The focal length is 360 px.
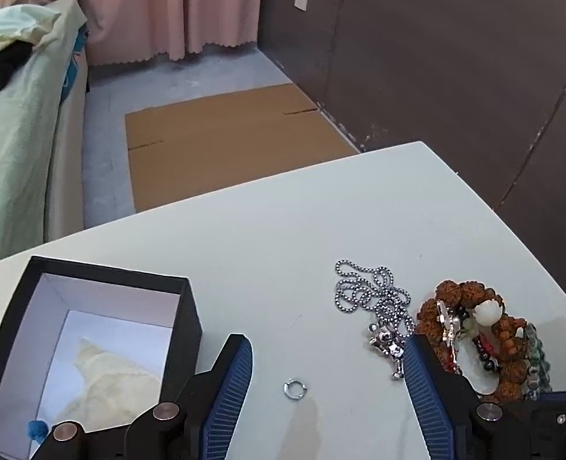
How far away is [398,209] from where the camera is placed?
28.3 cm

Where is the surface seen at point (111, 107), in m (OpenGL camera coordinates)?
(-0.653, 0.459, -1.184)

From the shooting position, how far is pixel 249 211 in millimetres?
273

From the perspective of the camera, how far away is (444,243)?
260 mm

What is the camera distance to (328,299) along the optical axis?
227mm

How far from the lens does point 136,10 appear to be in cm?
114.9

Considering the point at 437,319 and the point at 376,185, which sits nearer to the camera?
the point at 437,319

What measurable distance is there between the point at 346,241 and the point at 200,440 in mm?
206

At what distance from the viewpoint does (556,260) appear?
1.696 ft

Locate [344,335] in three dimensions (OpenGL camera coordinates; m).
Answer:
(0.037, -0.065, -0.210)

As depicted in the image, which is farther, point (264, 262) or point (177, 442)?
point (264, 262)

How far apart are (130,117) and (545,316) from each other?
1.27 metres

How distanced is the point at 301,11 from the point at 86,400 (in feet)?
4.29

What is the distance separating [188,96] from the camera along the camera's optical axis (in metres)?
1.24

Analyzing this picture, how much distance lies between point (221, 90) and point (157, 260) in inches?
46.40

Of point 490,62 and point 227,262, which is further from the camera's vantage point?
point 490,62

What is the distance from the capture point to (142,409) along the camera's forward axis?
164mm

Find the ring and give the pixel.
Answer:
[294, 388]
